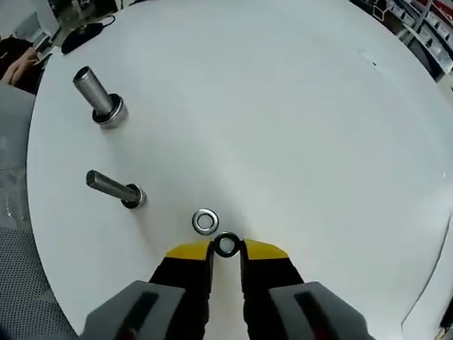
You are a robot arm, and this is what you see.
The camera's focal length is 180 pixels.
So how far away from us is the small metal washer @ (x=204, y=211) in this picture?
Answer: 0.131 metres
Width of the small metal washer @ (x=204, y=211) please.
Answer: 0.019 metres
